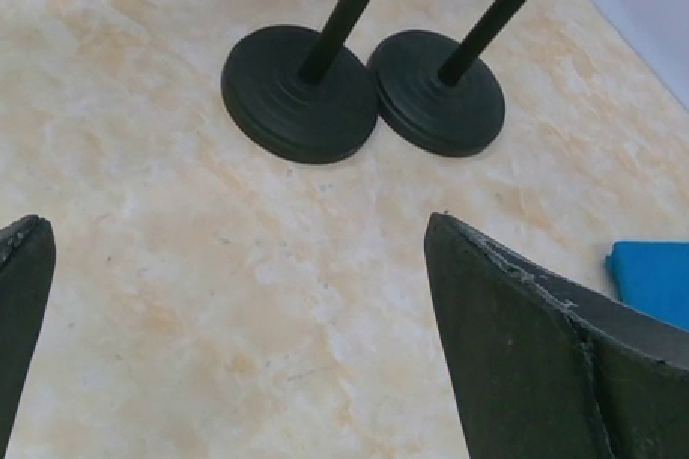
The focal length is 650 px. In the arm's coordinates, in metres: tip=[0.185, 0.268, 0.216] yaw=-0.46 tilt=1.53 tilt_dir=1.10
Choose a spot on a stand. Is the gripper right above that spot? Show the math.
Stand: at (441, 95)
Spot straight below the gripper: (116, 440)
Error right in the picture ≈ 0.200 m
Error up in the picture ≈ 0.241 m
Picture right, in the arm's axes = (cos(yaw), sin(yaw)) = (cos(-0.46), sin(-0.46)) = (0.896, -0.444)
Picture up, in the arm's axes = (-sin(yaw), cos(yaw)) = (0.444, 0.896)
Move = error right × picture right + error up × picture up = 0.200 × (0.896, -0.444) + 0.241 × (0.444, 0.896) = (0.286, 0.127) m
New position = tip + move = (0.185, 0.268) + (0.286, 0.127) = (0.471, 0.395) m
Length of the move = √(0.286² + 0.127²) = 0.313 m
Lined up (within 0.02 m)? 0.313 ≥ 0.02, so no
